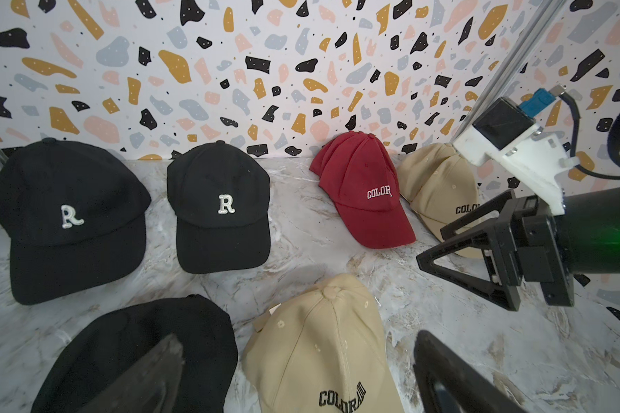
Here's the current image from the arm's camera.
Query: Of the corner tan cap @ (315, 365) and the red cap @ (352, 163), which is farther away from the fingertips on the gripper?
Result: the red cap
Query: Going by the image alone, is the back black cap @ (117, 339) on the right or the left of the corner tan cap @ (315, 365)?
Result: left
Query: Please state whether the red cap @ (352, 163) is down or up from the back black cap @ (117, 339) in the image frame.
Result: up
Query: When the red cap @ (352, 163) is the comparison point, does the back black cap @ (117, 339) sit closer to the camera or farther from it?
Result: closer
